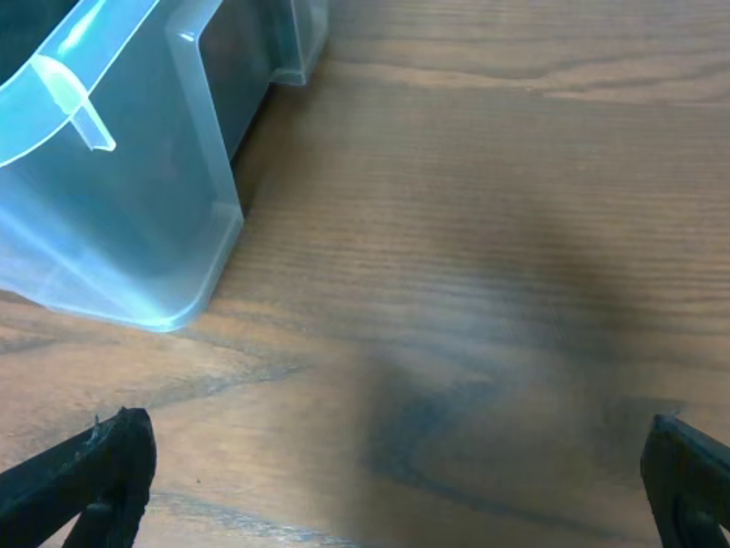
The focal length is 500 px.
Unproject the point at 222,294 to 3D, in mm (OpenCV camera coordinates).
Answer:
(-66, 10, 235)

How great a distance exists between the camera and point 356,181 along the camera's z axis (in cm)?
26.3

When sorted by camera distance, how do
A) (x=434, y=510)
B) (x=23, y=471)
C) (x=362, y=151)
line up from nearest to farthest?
(x=23, y=471), (x=434, y=510), (x=362, y=151)

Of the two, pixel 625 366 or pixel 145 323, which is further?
pixel 145 323

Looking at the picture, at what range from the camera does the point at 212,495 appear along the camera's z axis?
19.2 cm

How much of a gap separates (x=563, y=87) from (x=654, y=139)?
0.203ft

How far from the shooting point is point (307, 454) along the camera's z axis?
19.6cm

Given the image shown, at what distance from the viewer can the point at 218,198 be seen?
0.778 ft

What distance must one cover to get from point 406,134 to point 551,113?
0.282 ft

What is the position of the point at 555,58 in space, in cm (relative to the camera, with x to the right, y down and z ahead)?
(12.1, -13.7, 30.4)

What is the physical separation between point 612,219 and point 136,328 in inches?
9.21

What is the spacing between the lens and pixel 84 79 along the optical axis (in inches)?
4.55

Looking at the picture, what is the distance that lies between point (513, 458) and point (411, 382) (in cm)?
5.0

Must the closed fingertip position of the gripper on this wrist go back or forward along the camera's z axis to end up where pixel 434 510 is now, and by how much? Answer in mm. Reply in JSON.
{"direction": "forward", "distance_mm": 88}

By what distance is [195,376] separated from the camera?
21.6 centimetres

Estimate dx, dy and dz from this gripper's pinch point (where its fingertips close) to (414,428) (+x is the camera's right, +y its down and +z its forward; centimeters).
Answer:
(1.4, 2.8, 10.3)

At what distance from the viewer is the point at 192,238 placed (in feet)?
0.70

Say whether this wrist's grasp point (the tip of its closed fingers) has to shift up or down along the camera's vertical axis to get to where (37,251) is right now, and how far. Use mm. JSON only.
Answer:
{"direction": "up", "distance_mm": 42}

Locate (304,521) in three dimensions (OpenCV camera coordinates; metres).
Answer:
(-0.022, 0.092, 0.185)

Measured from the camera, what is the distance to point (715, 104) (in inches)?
10.85

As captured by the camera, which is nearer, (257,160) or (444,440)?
(444,440)

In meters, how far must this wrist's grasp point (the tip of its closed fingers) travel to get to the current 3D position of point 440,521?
0.11

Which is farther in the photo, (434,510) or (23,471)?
(434,510)

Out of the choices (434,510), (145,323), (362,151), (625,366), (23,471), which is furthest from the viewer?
(362,151)

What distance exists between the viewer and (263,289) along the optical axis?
0.23 metres

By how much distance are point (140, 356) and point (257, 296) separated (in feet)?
0.18

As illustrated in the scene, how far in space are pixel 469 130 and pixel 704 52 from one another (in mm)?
171
